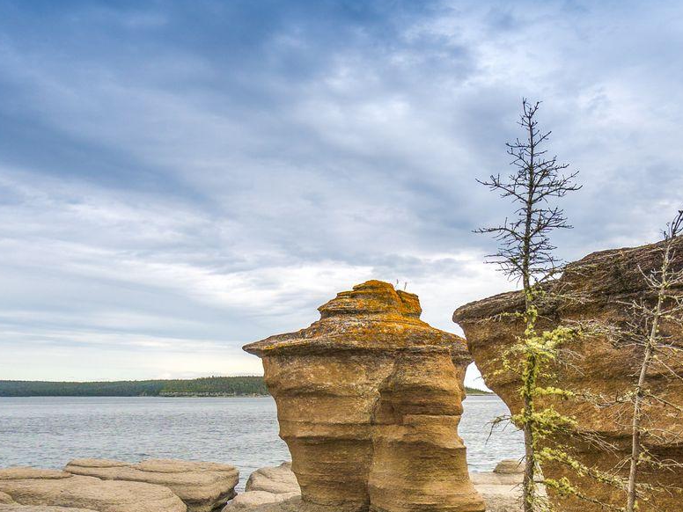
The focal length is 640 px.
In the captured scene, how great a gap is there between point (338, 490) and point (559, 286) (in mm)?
8189

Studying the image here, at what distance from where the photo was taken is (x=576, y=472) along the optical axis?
1054 cm

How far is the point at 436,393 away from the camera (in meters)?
13.8

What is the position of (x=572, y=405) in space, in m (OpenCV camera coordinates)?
(3.74, 2.45, 9.55)

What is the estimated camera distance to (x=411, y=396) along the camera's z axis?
14.0 meters

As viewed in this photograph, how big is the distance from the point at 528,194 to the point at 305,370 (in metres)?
10.4

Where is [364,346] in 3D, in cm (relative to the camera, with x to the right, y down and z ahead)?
(66, 214, 1418)

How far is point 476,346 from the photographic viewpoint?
11230 mm

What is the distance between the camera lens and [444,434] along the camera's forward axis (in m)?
13.8

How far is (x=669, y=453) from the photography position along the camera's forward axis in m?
8.21

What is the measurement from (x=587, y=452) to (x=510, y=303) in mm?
2796

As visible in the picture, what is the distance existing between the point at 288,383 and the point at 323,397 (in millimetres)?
917

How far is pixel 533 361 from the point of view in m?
4.77

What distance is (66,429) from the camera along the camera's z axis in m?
76.7

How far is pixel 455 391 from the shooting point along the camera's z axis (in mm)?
13819

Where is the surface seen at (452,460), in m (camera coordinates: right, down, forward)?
(2.62, 4.74, 13.82)
